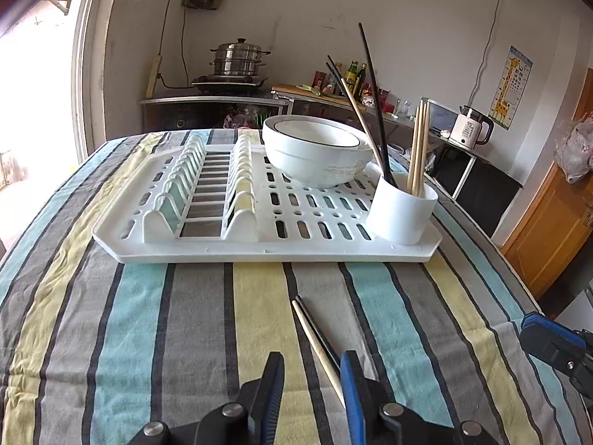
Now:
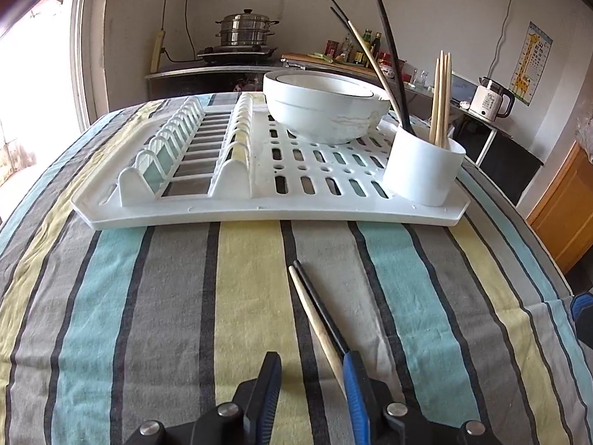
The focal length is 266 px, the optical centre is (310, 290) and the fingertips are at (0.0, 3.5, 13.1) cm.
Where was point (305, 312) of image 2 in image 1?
[307, 337]
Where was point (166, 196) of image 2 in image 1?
[183, 236]
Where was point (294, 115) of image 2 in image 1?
[291, 164]
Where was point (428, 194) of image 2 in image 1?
[405, 235]
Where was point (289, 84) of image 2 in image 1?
[287, 135]
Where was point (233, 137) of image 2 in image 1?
[238, 183]
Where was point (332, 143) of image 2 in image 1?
[322, 187]
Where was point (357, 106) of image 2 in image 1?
[345, 156]
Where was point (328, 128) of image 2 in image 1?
[320, 176]
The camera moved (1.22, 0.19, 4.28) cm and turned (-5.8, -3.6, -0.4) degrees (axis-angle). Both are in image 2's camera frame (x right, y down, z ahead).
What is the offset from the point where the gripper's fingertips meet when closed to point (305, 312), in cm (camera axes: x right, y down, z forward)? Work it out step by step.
Same point in image 1: (307, 337)
Lens distortion: small
Without the rotation = (307, 337) rotated by (5.8, 3.6, 0.4) degrees = (323, 310)
Parallax in x = 323 − 305 = 18 px
Pixels from centre = 323 − 310 = 13 px
Depth = (focal length × move right − pixels from centre × move ahead) ÷ parallax = (266 × 1.22 − 13 × 4.28) ÷ 18 = (324.52 − 55.64) ÷ 18 = 268.88 ÷ 18 = 14.9 cm
Right of the camera = (x − centre x) × depth ÷ focal length = (305 − 310) × 14.9 ÷ 266 = -0.3 cm
Down from the camera = (y − centre y) × depth ÷ focal length = (312 − 290) × 14.9 ÷ 266 = 1.2 cm
From the fingertips = (right, down, depth) − fingertips = (-0.3, 1.2, 14.9) − (0.0, 3.5, 13.1) = (-0.3, -2.3, 1.8) cm
If I closed now, would that point be between the fingertips? no
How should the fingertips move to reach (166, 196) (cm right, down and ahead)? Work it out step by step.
Same point in image 1: (183, 236)
Lens distortion: too large to triangulate
Estimated depth ≈ 17.5 cm
Right of the camera ≈ -11.3 cm
Down from the camera ≈ -7.4 cm
From the fingertips = (right, down, depth) − fingertips = (-11.3, -7.4, 17.5) − (0.0, 3.5, 13.1) = (-11.3, -10.9, 4.4) cm
If I closed now, would that point be between the fingertips? no
